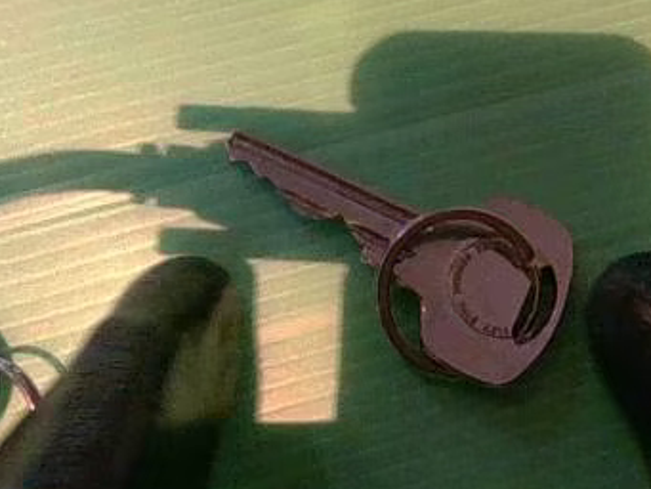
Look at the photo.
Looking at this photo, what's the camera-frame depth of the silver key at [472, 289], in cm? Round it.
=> ~10 centimetres
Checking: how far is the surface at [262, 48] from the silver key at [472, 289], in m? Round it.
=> ~0.05 metres
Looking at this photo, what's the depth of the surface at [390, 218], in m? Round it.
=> ~0.11 metres
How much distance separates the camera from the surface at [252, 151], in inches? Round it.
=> ~4 inches
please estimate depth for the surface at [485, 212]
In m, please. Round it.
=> ~0.10 metres
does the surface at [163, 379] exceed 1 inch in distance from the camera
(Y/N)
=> Y
